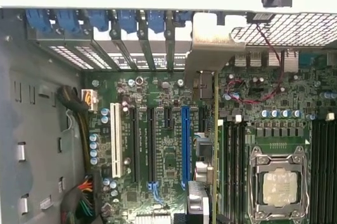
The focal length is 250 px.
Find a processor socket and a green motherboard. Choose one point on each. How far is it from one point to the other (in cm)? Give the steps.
Processor socket: at (280, 185), depth ≈ 30.8 cm
Green motherboard: at (162, 153), depth ≈ 30.3 cm
Gap across the image ≈ 15.0 cm
Depth gap = 30.8 - 30.3 = 0.5 cm
Total distance = √(gap across the image² + depth gap²) = √(15.0² + 0.5²) = 15.0 cm
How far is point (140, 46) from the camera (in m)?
0.21
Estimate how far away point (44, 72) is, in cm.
20.9
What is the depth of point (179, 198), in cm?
30.7
